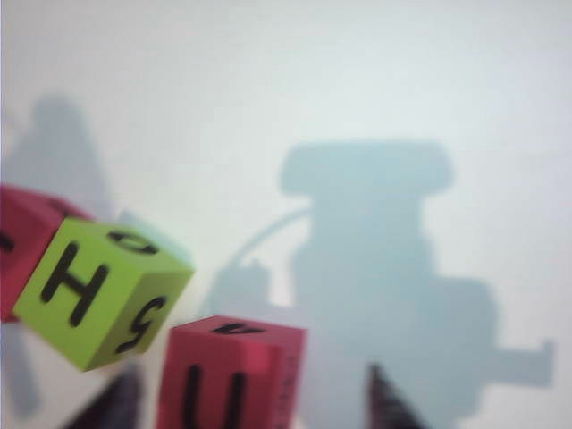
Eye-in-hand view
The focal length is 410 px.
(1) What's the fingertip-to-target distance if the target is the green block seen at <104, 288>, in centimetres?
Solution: About 11.5 centimetres
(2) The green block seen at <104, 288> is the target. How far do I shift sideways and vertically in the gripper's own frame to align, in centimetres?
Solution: 7.6 centimetres left, then 4.2 centimetres down
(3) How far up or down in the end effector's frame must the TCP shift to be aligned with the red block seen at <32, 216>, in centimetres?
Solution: 2.2 centimetres down
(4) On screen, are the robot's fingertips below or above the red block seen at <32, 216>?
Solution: Below
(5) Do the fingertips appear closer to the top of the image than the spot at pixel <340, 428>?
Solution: Yes
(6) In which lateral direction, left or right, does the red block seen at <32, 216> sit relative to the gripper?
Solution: Left
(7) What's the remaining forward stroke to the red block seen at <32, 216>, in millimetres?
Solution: About 101 millimetres
